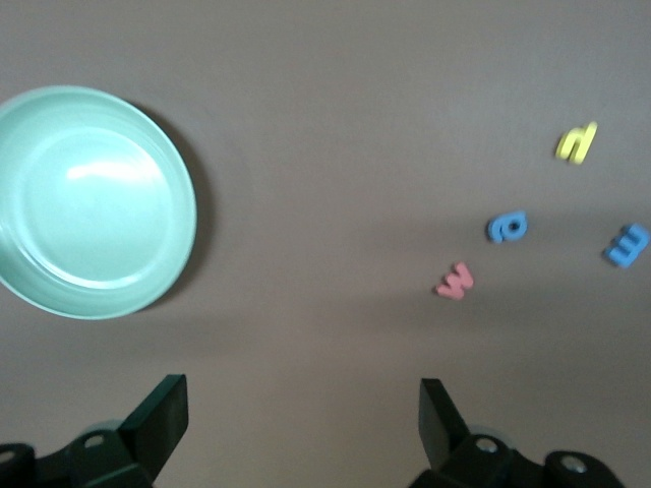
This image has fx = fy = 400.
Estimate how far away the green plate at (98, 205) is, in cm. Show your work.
Actual size ≈ 19.6 cm
Opposite edges: (98, 90), (98, 318)
Size in the image = 318 − 90 = 228 px
Depth = focal length × actual size ÷ size in the image = 400 × 19.6 ÷ 228 = 34.4 cm
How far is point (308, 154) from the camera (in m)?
0.36
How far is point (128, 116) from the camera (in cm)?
33.1
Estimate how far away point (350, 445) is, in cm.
40.4
